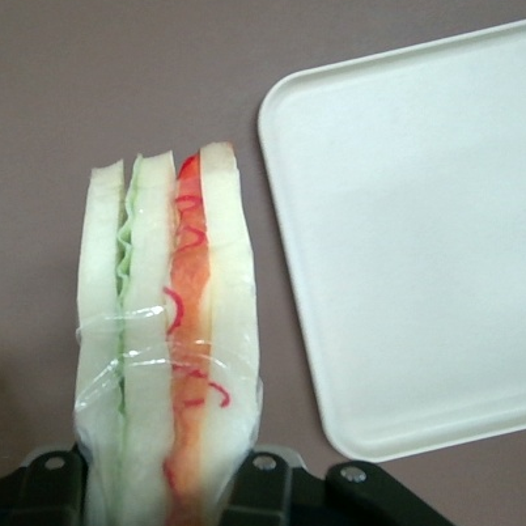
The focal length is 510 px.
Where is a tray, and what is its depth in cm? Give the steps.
Location: (446, 174)
Edges: (436, 42), (521, 428)
Apparent size = sqrt((521 - 436)**2 + (428 - 42)**2) = 395 px
True size ~ 26.8 cm
Distance = focal length * true size / apparent size = 510 * 26.8 / 395 = 34.6 cm
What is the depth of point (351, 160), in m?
0.34
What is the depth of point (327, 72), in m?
0.34
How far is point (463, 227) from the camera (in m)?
0.34
